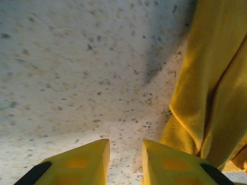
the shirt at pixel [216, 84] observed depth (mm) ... 110
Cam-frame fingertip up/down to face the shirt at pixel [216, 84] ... up
